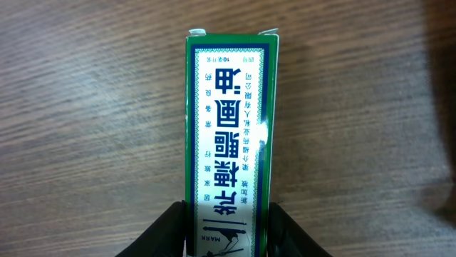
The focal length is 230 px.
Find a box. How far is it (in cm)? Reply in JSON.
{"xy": [231, 60], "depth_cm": 7.6}
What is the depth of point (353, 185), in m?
0.105
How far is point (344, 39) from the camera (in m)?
0.098
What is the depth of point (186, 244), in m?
0.085
